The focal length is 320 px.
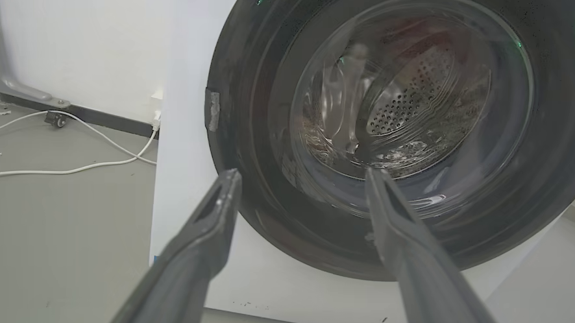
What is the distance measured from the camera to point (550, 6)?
1.013ft

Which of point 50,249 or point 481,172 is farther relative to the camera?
point 50,249

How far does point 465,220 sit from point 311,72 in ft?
1.008

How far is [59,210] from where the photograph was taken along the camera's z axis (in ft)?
2.618

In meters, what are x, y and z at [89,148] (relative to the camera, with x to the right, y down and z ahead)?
(-0.614, -0.042, 1.030)

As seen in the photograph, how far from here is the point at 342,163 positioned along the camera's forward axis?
50.3 cm

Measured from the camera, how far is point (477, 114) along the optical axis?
42.2 centimetres

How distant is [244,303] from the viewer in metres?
0.638

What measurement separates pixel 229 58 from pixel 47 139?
94.3 centimetres

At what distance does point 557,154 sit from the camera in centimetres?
37.8

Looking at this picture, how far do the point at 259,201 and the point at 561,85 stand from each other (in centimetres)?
40.2

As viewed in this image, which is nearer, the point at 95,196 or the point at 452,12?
the point at 452,12

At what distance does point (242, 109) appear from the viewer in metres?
0.388

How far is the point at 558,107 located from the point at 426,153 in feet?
0.570

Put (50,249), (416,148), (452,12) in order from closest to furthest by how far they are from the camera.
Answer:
(452,12) → (416,148) → (50,249)

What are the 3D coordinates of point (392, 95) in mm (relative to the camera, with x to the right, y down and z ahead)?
(148, -94, 440)

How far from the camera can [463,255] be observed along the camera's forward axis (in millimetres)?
462

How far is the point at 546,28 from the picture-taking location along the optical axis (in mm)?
321

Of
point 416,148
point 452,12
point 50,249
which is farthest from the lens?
point 50,249

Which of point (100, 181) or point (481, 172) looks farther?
point (100, 181)

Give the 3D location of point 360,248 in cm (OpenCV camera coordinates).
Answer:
(11.5, 13.6, 49.8)

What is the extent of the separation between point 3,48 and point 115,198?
24.80 inches

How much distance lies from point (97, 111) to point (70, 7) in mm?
334
